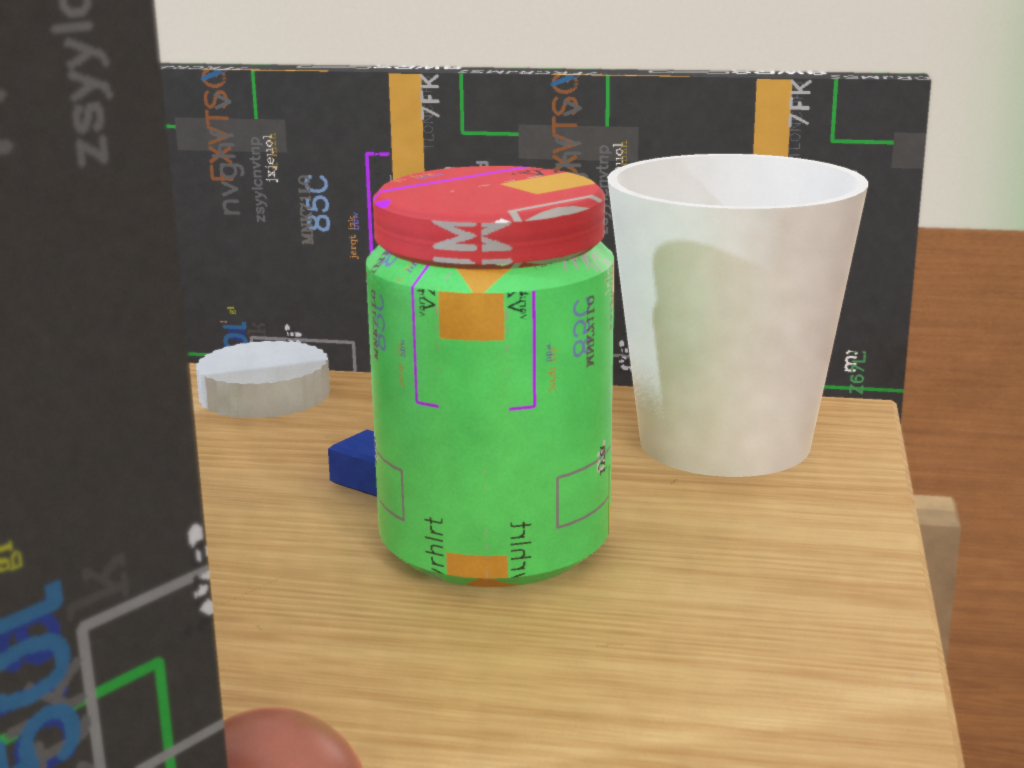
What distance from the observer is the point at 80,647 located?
0.215 metres

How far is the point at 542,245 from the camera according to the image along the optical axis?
14.61 inches

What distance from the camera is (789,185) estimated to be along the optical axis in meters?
0.502

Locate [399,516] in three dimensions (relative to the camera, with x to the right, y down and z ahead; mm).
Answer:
(-32, 38, 405)

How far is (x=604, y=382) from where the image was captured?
0.400 m

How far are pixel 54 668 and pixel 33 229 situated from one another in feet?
0.217

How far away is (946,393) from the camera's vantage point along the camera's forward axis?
3.138 m

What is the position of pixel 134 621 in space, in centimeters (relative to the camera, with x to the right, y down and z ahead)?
(-5.9, 3.7, 22.2)

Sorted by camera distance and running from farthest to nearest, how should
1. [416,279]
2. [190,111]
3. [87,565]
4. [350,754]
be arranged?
[190,111] → [416,279] → [350,754] → [87,565]

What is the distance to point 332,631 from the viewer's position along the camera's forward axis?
383 mm

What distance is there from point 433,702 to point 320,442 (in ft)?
0.574

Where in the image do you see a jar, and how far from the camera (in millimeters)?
(491, 372), 377 millimeters

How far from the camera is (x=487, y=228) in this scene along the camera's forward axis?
0.366 m

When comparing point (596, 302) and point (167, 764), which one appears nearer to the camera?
point (167, 764)

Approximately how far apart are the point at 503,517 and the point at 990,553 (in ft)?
7.219

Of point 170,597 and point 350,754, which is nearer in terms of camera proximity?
point 170,597

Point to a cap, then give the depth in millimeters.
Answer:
[263, 379], 531 millimeters

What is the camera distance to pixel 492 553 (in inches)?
15.56
